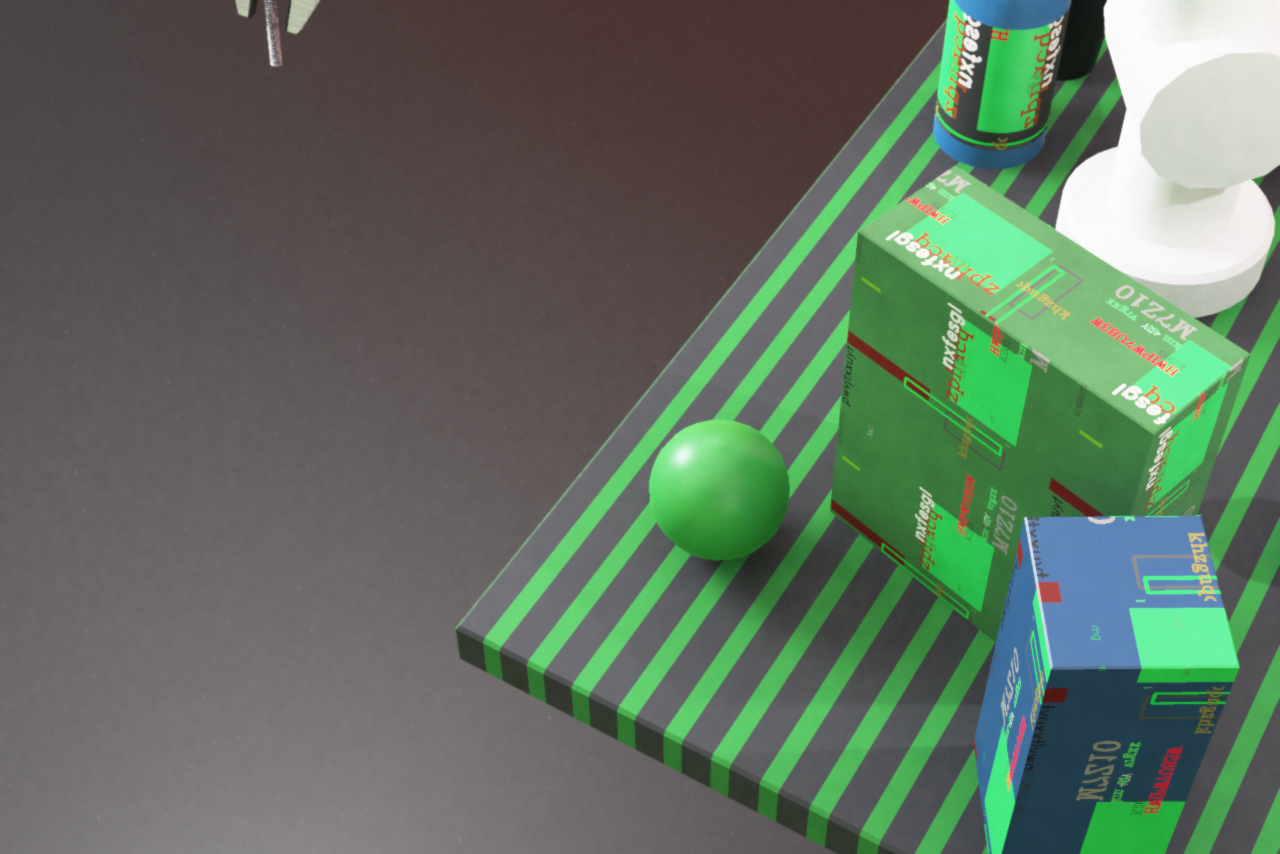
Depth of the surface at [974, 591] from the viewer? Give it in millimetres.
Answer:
911 mm
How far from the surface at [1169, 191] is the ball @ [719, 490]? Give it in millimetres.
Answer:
318 mm
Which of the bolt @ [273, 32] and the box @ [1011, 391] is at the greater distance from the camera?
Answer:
The bolt
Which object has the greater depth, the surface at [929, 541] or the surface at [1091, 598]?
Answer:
The surface at [929, 541]
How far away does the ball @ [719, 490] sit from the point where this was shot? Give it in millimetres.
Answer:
907 mm
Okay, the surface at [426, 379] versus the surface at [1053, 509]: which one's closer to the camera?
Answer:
The surface at [1053, 509]
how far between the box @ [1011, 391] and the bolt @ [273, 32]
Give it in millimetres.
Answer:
426 mm
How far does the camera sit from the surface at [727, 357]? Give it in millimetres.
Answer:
1050 mm
